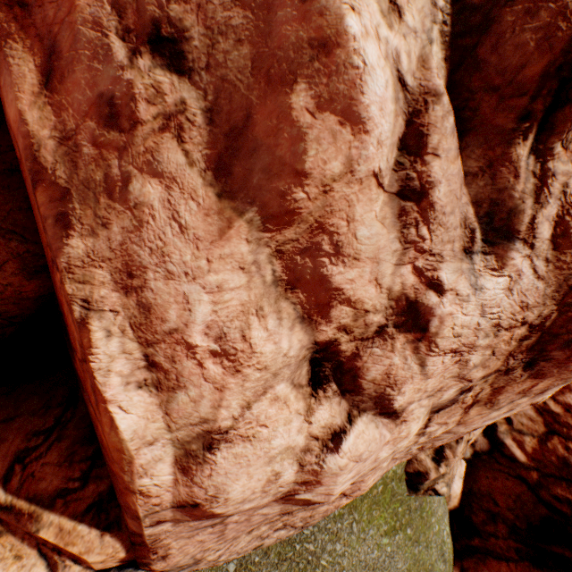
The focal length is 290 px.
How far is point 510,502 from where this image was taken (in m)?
5.20

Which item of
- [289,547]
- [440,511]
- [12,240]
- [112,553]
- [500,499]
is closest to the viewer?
[12,240]

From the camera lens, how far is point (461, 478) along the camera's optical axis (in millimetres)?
5391

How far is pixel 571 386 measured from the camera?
19.1ft

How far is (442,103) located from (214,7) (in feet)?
4.26

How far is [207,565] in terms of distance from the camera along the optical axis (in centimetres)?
314

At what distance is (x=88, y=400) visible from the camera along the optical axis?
94.3 inches

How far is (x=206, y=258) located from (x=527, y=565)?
7415mm

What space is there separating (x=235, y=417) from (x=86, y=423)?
5.80 ft

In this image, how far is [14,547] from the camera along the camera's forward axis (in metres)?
2.53

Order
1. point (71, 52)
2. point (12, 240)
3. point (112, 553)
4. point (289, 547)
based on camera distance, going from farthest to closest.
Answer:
point (289, 547) → point (112, 553) → point (12, 240) → point (71, 52)

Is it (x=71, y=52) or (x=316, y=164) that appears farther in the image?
(x=71, y=52)

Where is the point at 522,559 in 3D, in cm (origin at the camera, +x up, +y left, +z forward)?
(-467, -405, 489)

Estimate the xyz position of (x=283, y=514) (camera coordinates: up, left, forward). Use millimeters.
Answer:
(-2483, 24, 3109)

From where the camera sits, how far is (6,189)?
210cm

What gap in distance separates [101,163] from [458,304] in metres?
2.37

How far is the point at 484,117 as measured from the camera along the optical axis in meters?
1.74

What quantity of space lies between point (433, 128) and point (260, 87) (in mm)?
965

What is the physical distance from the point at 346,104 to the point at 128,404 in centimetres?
208

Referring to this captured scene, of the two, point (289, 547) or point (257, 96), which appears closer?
point (257, 96)

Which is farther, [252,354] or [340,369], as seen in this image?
[340,369]

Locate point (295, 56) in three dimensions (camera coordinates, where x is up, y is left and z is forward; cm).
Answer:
(113, -5, 141)

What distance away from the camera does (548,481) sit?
5055mm
